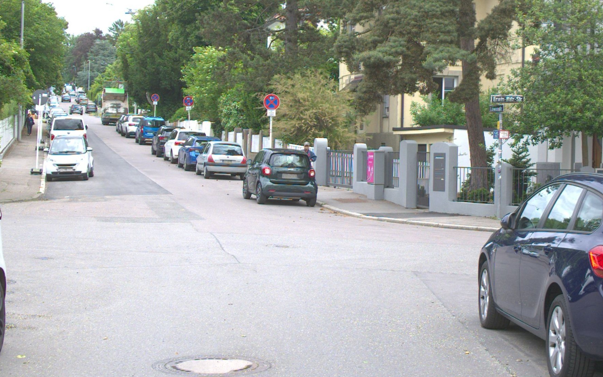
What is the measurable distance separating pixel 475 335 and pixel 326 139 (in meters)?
32.0

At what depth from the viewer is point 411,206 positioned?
105 feet

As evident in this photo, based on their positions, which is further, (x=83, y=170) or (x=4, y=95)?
(x=83, y=170)

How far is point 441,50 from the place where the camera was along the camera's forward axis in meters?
29.6

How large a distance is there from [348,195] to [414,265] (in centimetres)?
1889

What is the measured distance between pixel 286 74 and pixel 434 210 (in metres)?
20.0

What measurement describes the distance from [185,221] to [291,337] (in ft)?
46.6

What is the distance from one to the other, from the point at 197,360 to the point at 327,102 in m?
40.1

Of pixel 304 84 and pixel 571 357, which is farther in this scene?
pixel 304 84

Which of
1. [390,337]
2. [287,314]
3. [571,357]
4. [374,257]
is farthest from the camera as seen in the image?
[374,257]

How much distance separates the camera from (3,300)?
8.71 m

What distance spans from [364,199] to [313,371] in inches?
1012

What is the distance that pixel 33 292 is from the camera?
40.9 ft

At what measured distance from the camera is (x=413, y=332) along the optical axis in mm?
10568

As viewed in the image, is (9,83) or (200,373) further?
(9,83)

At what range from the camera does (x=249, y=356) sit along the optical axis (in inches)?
359

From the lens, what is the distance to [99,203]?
30.1 meters

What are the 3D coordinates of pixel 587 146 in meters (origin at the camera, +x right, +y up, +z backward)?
(7.96, 1.17, -32.68)

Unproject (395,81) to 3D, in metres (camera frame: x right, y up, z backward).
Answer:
(2.49, 2.81, -30.94)

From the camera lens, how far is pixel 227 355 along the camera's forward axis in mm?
9154

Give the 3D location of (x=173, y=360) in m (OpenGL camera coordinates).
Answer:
(-0.98, -1.31, -9.01)

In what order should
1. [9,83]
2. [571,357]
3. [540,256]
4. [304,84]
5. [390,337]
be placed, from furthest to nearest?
[304,84], [9,83], [390,337], [540,256], [571,357]

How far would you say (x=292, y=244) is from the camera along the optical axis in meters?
19.3
